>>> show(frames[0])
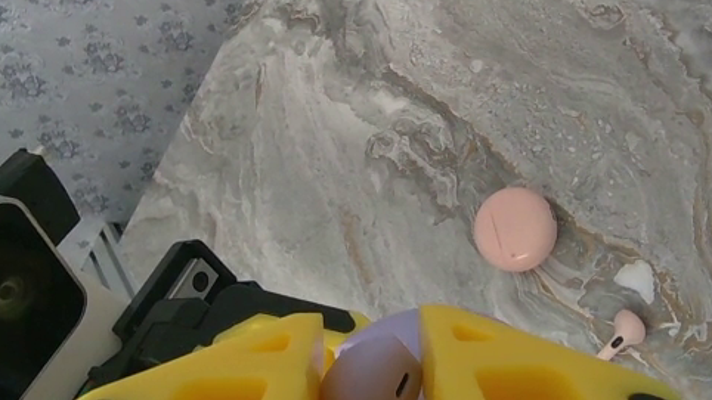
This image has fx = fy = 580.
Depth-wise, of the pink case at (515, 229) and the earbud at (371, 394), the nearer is the earbud.
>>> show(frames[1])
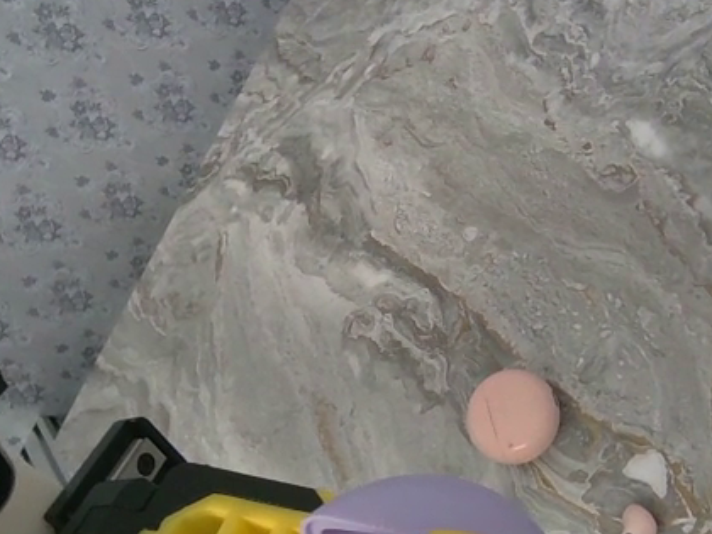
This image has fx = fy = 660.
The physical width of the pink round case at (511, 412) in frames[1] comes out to 5 centimetres.
